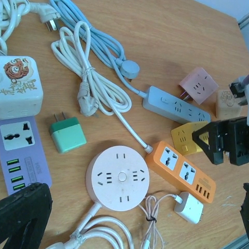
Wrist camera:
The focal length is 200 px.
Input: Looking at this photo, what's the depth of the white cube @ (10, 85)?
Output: around 216 millimetres
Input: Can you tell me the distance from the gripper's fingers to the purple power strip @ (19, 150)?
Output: around 223 millimetres
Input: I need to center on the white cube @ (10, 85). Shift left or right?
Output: left
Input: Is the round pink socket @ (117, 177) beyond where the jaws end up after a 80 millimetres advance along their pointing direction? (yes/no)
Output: yes
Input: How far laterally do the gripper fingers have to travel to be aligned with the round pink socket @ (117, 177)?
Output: left 44 millimetres
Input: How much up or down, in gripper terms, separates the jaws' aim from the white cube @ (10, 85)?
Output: up 14 millimetres
